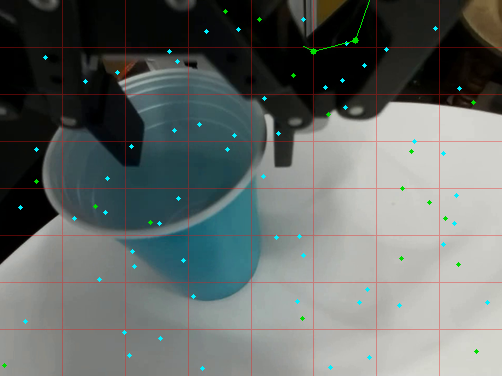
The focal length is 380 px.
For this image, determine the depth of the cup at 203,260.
0.182 m
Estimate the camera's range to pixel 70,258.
0.278 m
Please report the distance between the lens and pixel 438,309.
0.220 m
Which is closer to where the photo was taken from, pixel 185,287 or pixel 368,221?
Pixel 185,287
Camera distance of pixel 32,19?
0.076 m
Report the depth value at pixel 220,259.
0.190 m
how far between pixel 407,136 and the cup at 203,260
0.205 m
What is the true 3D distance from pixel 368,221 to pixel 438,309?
0.071 m
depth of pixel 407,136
0.301 m
